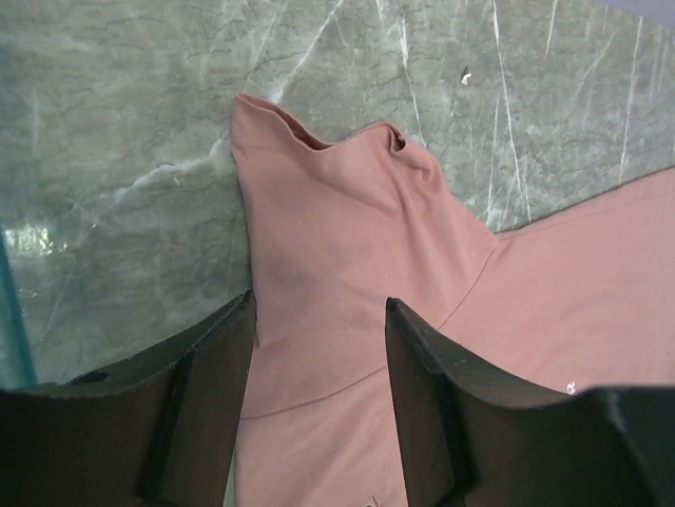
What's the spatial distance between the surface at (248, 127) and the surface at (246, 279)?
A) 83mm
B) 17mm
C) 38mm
A
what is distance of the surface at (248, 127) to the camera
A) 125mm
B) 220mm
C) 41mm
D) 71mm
B
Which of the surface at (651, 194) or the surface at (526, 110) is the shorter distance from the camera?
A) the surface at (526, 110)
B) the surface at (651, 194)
A
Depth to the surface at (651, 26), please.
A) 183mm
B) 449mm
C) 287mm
B
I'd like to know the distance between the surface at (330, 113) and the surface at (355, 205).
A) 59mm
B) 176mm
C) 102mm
A
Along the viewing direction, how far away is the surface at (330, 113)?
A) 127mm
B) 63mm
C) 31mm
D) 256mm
D
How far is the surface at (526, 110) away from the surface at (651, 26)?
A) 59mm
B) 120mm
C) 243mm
C
